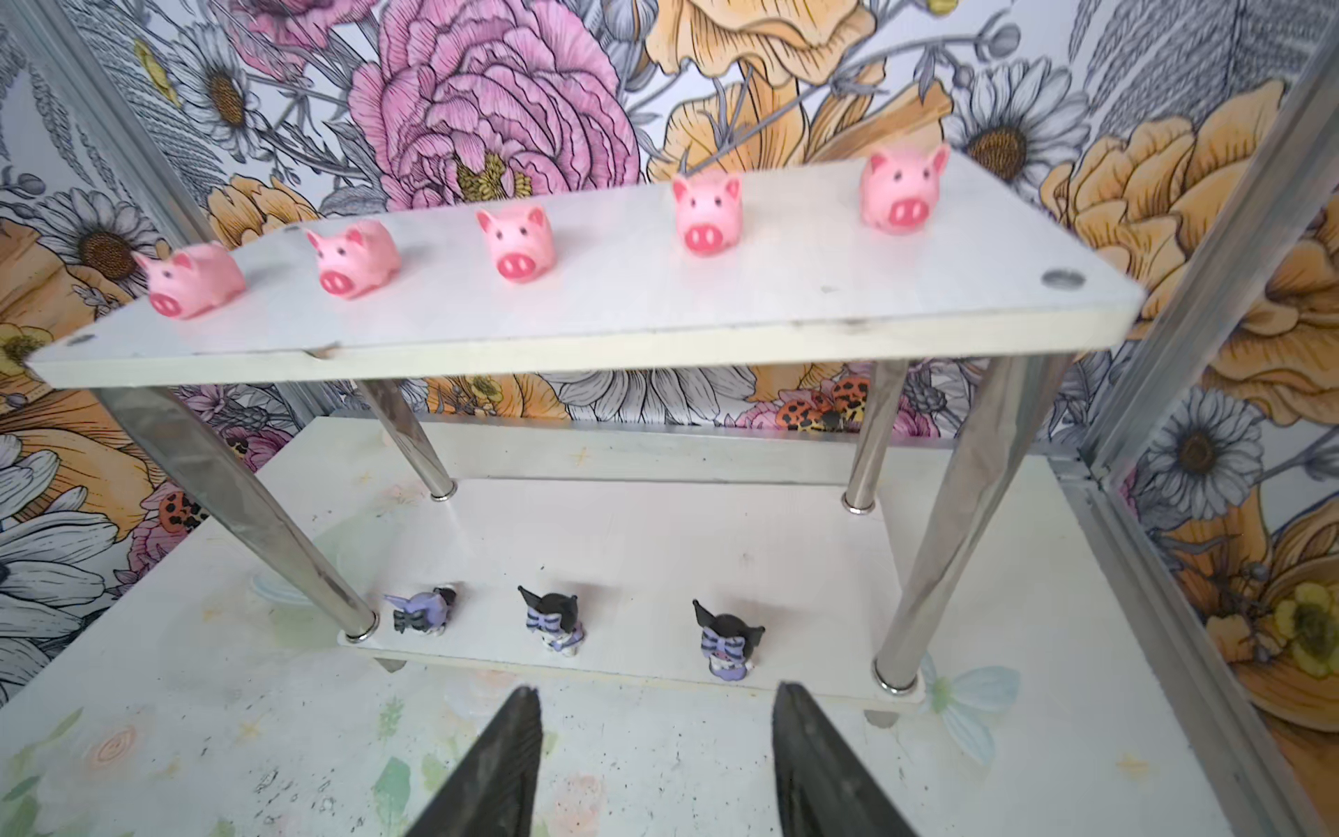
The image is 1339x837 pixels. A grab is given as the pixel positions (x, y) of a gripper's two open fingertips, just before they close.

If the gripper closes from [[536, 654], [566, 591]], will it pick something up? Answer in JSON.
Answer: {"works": true}

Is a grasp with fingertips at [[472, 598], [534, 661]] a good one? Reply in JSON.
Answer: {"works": false, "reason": "slips"}

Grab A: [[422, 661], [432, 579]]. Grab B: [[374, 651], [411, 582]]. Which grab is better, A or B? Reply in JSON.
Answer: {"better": "A", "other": "slips"}

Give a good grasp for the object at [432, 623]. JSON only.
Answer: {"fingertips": [[393, 649], [461, 589]]}

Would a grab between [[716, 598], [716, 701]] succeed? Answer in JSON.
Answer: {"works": true}

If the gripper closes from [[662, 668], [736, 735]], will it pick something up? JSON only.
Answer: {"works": false, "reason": "misses"}

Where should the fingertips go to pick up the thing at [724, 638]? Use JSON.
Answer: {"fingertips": [[727, 704], [732, 598]]}

